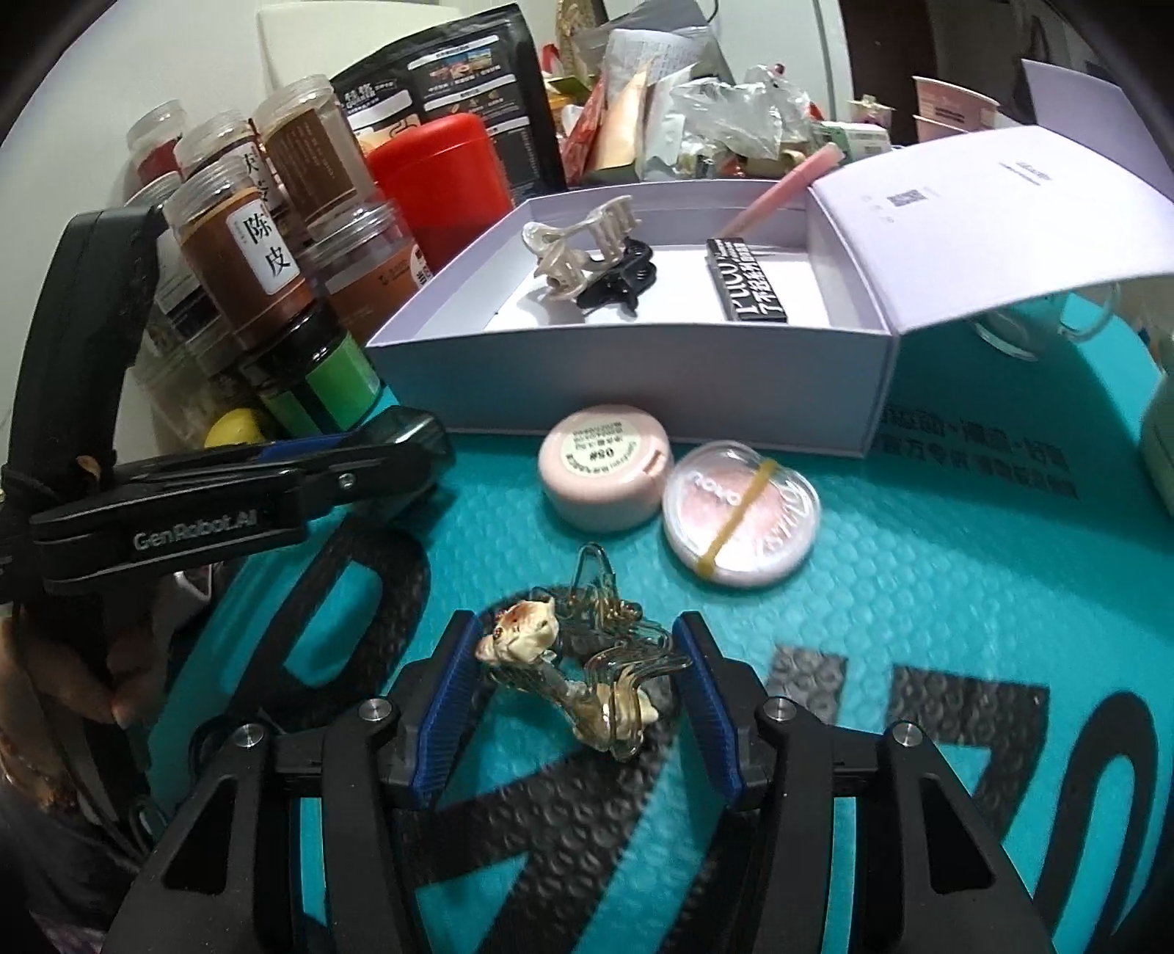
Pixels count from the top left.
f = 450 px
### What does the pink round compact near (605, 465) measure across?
Around 4.7 cm.

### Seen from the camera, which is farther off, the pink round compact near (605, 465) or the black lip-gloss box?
The black lip-gloss box.

